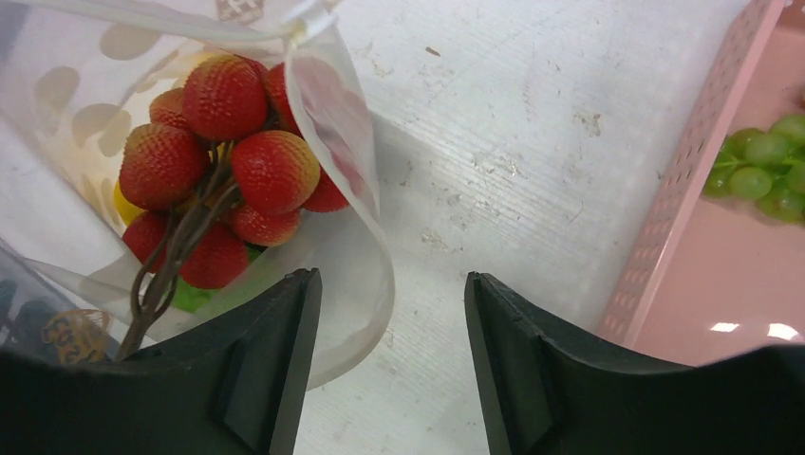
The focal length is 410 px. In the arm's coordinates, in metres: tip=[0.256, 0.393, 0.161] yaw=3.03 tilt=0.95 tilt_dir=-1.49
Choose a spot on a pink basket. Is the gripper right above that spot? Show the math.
Pink basket: pixel (708, 299)
Going straight down, the gripper lands at: (448, 263)
Error right in the image ≈ 0.164 m
Error up in the image ≈ -0.021 m
Image right, in the arm's axes = (cos(yaw), sin(yaw)) = (cos(3.03), sin(3.03)) = (-0.994, 0.111)
Image up, in the arm's axes = (-sin(yaw), cos(yaw)) = (-0.111, -0.994)
Move = error right × image right + error up × image up = 0.164 × (-0.994, 0.111) + (-0.021) × (-0.111, -0.994) = (-0.161, 0.039) m
Target = tip + move = (0.256, 0.393) + (-0.161, 0.039) = (0.095, 0.432) m
Length of the move = √((-0.161)² + 0.039²) = 0.166 m
Lined up (within 0.02 m)? 0.166 ≥ 0.02, so no
